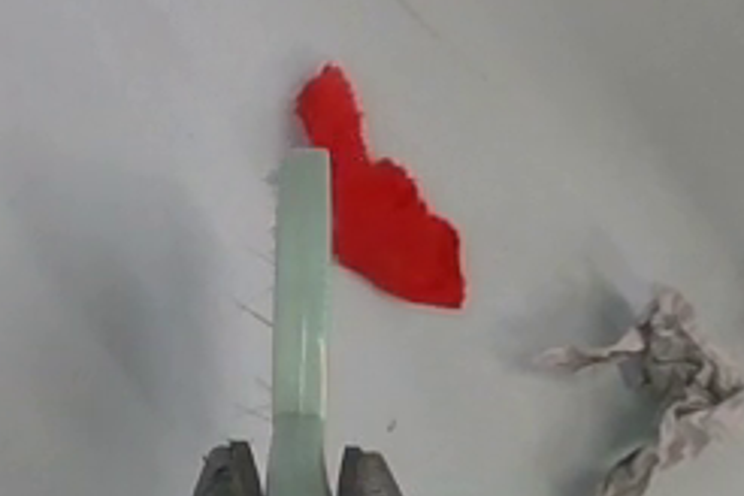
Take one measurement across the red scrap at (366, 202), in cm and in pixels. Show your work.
Real size: about 7.7 cm
Opposite edges: (297, 106), (442, 307)
Size in the image = sqrt((442 - 297)^2 + (307 - 106)^2) = 248 px
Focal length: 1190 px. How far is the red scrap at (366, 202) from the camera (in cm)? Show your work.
Distance = focal length * real size / size in the image = 1190 * 7.7 / 248 = 36.9 cm
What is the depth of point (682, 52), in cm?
36.7
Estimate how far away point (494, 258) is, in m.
0.36
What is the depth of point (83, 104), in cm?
37.7
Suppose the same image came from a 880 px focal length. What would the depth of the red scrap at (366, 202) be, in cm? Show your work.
Distance = focal length * real size / size in the image = 880 * 7.7 / 248 = 27.3 cm
